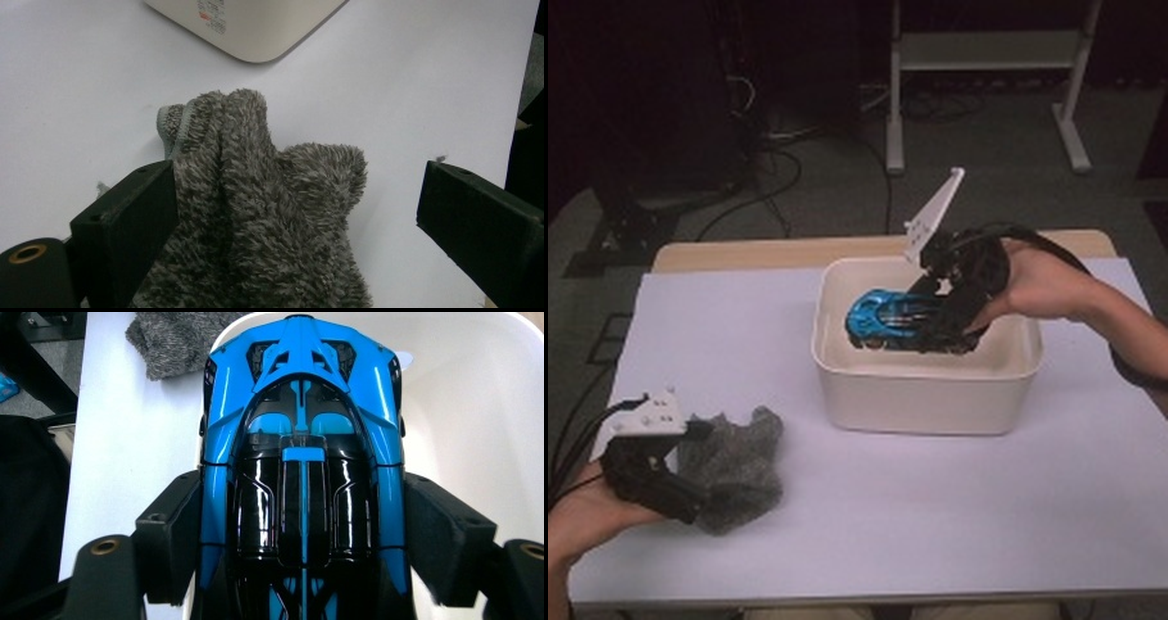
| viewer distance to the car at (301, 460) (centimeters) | 7 |
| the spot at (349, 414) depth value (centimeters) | 8 |
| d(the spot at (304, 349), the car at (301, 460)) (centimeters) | 4 |
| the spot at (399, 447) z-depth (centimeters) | 8 |
